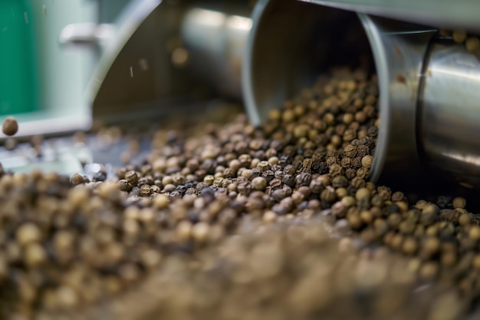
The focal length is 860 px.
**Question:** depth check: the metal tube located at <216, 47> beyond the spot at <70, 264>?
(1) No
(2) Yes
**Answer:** (2) Yes

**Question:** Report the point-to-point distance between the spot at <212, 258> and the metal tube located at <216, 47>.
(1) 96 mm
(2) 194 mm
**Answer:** (2) 194 mm

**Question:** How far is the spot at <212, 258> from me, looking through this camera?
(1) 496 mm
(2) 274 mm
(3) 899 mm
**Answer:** (2) 274 mm

